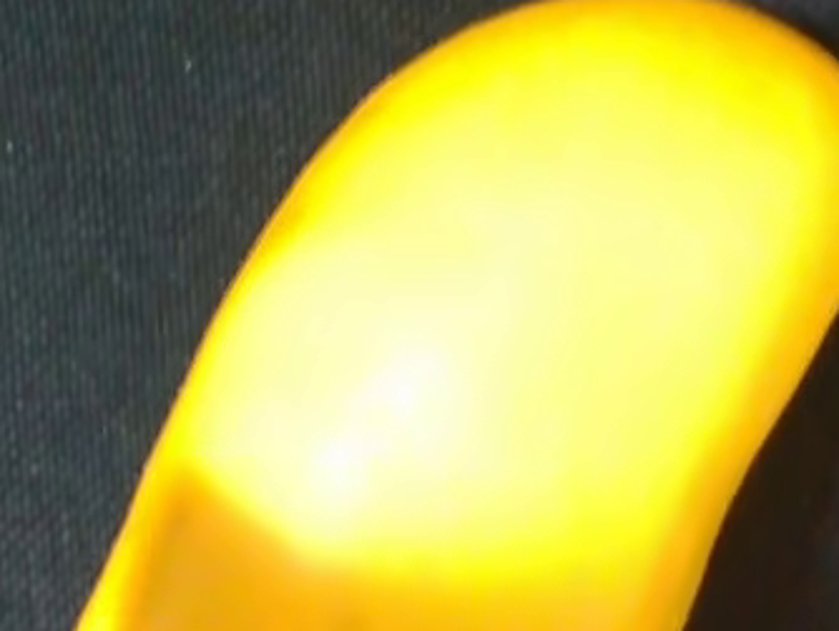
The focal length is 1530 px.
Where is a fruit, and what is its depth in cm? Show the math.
Location: (481, 433)
Opposite edges: (208, 337), (704, 573)
Span in pixels = sqrt((704 - 208)^2 + (573 - 337)^2) = 549 px
True span: about 5.6 cm
Distance from the camera = focal length * true span / span in pixels = 1530 * 5.6 / 549 = 15.6 cm
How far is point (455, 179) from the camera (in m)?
0.15
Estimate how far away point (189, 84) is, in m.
0.20
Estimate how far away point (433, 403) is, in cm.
14.4
